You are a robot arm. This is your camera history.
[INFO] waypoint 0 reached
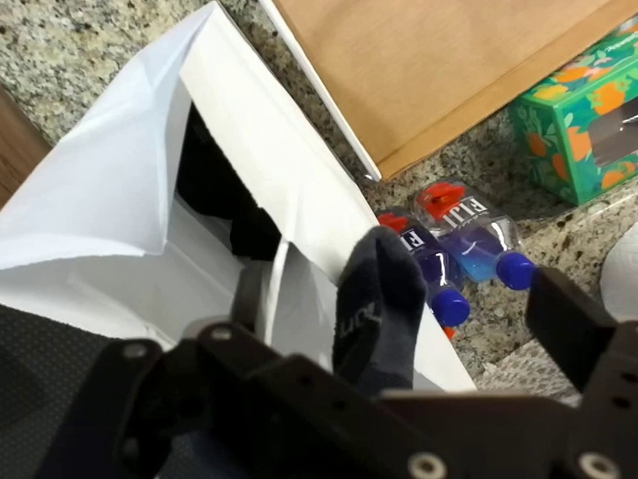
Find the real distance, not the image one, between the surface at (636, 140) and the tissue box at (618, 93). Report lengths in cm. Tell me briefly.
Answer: Around 5.8 cm.
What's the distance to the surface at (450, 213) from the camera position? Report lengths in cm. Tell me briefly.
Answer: Looks like 50.0 cm.
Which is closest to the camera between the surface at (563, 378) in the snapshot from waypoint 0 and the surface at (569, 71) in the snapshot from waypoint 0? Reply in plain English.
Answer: Looks like the surface at (569, 71) in the snapshot from waypoint 0.
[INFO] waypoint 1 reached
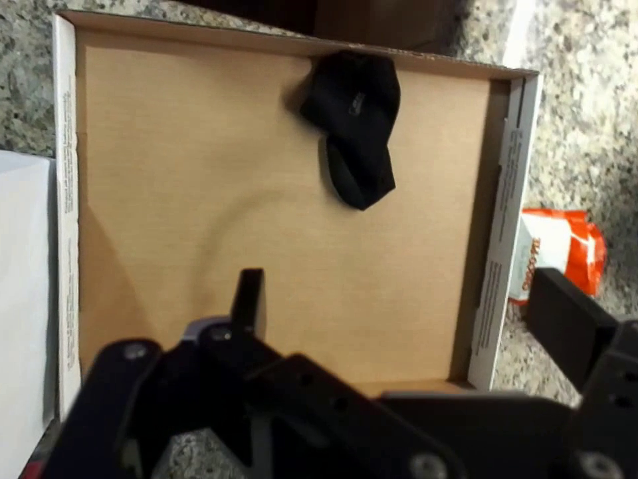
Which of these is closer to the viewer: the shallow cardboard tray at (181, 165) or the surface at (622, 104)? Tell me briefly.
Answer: Looks like the shallow cardboard tray at (181, 165).
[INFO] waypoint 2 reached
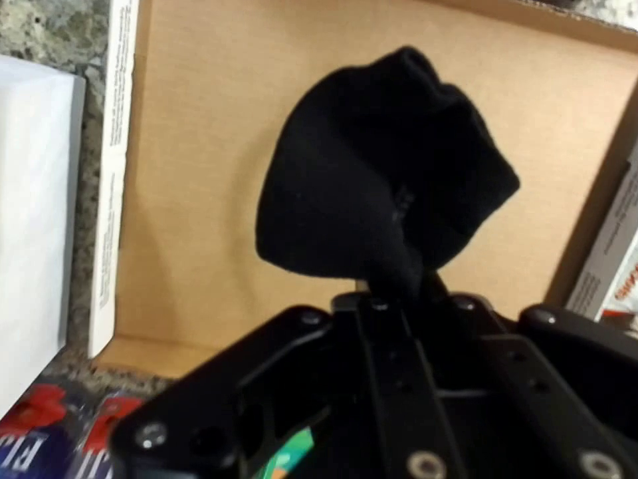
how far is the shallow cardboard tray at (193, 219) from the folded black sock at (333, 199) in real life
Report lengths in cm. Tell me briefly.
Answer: Roughly 26.6 cm in a straight line.
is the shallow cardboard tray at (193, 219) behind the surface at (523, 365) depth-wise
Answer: yes
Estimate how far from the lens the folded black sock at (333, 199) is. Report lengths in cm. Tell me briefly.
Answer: Depth: 13.6 cm.
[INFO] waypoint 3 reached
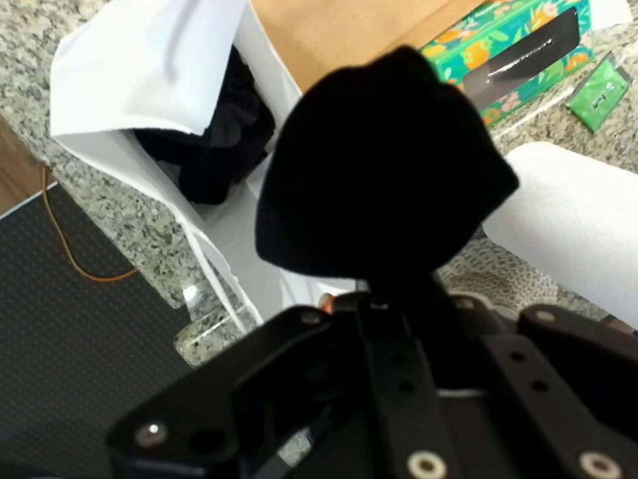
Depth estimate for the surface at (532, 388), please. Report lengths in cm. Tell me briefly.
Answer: Close to 9.1 cm.
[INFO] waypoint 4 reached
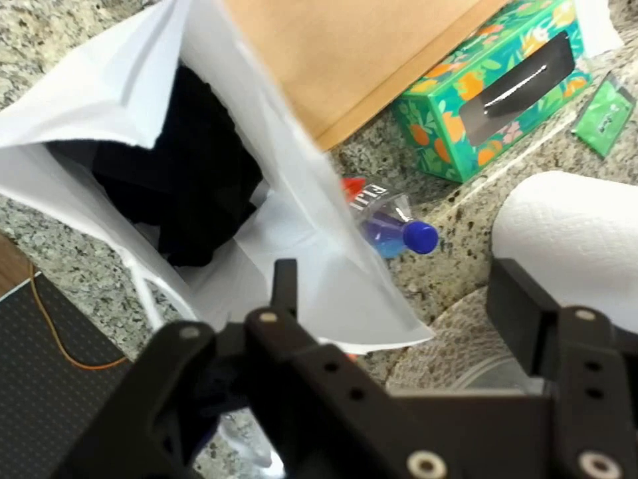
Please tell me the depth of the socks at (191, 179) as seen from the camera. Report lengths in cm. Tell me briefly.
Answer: Maybe 49.1 cm.
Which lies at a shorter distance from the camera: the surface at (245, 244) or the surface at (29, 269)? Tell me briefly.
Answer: The surface at (245, 244) sits closer.
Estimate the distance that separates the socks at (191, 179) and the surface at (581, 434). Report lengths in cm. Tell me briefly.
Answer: About 45.7 cm.
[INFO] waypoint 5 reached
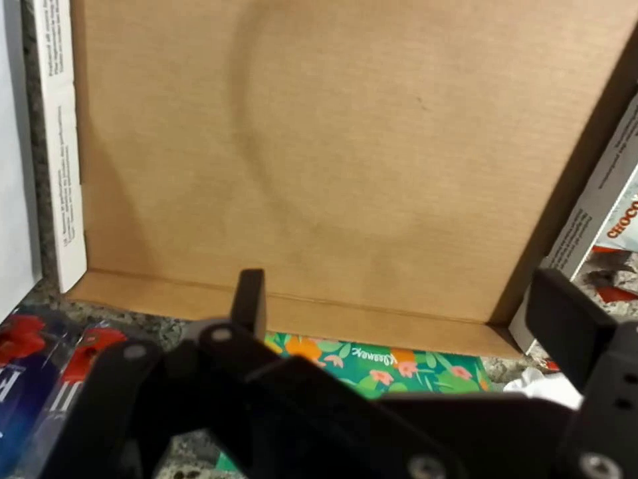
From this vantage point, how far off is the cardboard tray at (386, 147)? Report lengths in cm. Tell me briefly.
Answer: About 36.7 cm from the camera.
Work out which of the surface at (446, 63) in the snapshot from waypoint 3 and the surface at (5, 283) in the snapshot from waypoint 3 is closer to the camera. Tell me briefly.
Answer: It's the surface at (446, 63) in the snapshot from waypoint 3.
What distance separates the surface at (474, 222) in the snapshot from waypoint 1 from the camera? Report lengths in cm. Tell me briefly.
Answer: Around 49.8 cm.
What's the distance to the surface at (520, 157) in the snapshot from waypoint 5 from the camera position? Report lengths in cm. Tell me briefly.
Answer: Close to 37.4 cm.
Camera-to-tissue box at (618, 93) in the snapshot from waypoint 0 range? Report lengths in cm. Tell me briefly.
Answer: Close to 47.0 cm.
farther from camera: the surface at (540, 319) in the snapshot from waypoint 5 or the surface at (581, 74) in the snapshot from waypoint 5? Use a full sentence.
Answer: I think the surface at (581, 74) in the snapshot from waypoint 5.
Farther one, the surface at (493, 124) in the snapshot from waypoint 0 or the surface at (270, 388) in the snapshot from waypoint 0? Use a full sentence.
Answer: The surface at (493, 124) in the snapshot from waypoint 0 is more distant.
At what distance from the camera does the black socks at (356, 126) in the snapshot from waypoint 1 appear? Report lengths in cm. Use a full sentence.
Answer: The black socks at (356, 126) in the snapshot from waypoint 1 sits about 42.4 cm away.
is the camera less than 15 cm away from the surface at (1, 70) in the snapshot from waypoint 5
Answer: no
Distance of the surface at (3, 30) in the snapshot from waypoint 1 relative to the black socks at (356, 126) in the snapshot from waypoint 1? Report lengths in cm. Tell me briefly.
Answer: Estimated: 28.3 cm.
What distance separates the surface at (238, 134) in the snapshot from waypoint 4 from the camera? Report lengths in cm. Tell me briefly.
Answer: The depth is 50.1 cm.
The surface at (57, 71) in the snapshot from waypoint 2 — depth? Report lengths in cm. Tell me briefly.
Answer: Maybe 31.8 cm.
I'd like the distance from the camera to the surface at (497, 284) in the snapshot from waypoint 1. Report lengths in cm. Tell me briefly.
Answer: Maybe 49.3 cm.
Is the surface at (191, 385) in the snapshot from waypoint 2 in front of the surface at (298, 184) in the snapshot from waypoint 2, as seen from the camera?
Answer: yes
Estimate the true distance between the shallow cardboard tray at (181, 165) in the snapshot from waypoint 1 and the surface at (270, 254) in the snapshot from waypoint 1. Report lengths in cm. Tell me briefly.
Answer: Close to 11.1 cm.
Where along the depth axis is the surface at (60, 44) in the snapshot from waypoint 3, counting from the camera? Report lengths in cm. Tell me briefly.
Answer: Maybe 44.3 cm.
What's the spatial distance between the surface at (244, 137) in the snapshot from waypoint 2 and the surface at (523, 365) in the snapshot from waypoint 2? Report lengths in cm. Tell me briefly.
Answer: That's roughly 29.8 cm.
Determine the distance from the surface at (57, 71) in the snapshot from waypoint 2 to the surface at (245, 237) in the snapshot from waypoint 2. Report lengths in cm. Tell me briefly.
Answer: Looks like 17.2 cm.
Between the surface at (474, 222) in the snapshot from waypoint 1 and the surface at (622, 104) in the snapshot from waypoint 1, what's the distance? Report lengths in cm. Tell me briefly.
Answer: approx 20.7 cm
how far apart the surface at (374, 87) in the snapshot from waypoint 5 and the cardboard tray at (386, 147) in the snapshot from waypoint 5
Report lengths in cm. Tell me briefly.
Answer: approx 4.5 cm
